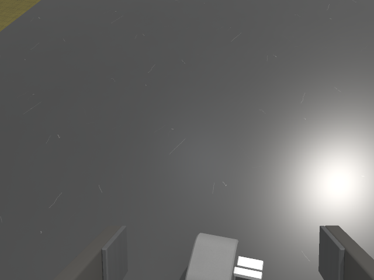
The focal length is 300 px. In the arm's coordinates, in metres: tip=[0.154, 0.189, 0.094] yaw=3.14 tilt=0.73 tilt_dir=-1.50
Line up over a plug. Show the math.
Plug: at (220, 260)
Spot straight below the gripper: (228, 274)
Error right in the picture ≈ -0.005 m
Error up in the picture ≈ 0.008 m
Picture right, in the arm's axes = (cos(yaw), sin(yaw)) = (cos(3.14), sin(3.14)) = (-1.000, 0.002)
Picture up, in the arm's axes = (-sin(yaw), cos(yaw)) = (-0.002, -1.000)
Move = error right × picture right + error up × picture up = -0.005 × (-1.000, 0.002) + 0.008 × (-0.002, -1.000) = (0.005, -0.008) m
Target = tip + move = (0.154, 0.189) + (0.005, -0.008) = (0.159, 0.181) m
Length of the move = √(0.005² + (-0.008)²) = 0.009 m
Lined up before moving (within 0.02 m)? 0.009 < 0.02, so yes
